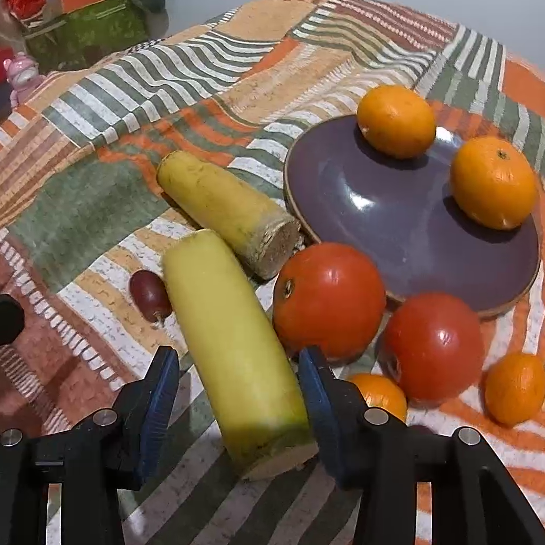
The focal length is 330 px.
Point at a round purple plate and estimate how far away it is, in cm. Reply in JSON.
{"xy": [391, 224], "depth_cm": 18.7}
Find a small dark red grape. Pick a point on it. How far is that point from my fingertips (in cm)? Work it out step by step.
Where the fingertips would meet: at (237, 367), depth ≈ 12.9 cm
Small dark red grape: at (150, 295), depth ≈ 15.4 cm
Ahead = object depth - fingertip depth = 15.4 - 12.9 = 2.5 cm
Right of the fingertips ≈ -4.1 cm
Down from the fingertips ≈ -2.8 cm
Distance = √(ahead² + right² + down²) = √(2.5² + (-4.1)² + (-2.8)²) = 5.6 cm
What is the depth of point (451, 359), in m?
0.102
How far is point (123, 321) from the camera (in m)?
0.156
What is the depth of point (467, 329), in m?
0.104
